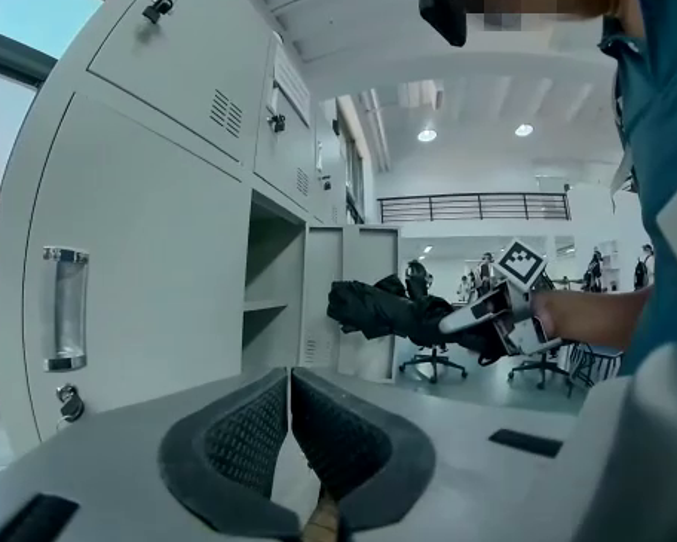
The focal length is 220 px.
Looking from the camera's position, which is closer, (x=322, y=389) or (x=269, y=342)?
(x=322, y=389)

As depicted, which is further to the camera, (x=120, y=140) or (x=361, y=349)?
(x=361, y=349)

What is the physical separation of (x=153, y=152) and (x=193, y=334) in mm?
236

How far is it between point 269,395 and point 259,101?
19.60 inches

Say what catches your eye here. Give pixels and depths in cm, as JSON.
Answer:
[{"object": "closed locker doors", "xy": [138, 269], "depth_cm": 17.6}, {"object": "umbrella", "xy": [385, 309], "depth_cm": 42.6}]

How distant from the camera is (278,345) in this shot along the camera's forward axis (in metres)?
0.628

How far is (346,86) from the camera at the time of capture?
1383mm

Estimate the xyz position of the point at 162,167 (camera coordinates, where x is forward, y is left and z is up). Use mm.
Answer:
(192, 198, 122)

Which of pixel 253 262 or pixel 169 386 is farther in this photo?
pixel 253 262

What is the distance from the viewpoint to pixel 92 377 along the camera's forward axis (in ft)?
0.402

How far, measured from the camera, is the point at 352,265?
0.615 metres

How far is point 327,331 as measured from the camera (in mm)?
612

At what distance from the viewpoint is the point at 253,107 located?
34.6 centimetres

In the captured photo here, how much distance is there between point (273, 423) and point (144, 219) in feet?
0.774

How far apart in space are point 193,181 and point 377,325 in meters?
0.397

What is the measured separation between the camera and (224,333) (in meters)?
0.308

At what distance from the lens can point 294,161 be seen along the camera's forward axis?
521mm

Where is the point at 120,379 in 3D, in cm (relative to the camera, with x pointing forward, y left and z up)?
(15.2, 21.6, -11.9)
